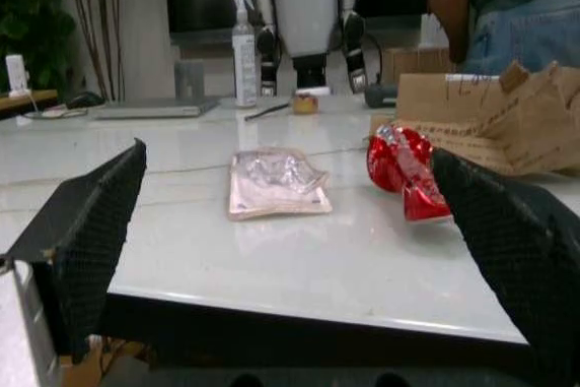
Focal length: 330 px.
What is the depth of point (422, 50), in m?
2.007
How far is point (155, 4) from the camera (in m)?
2.720
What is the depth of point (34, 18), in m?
2.519
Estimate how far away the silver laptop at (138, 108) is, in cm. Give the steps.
Physical size: about 31.2 cm
Opposite edges: (91, 109), (213, 107)
Size in pixels = sqrt((213 - 91)^2 + (109 - 107)^2) = 122 px
Distance = focal length * physical size / size in pixels = 330 * 31.2 / 122 = 84.4 cm
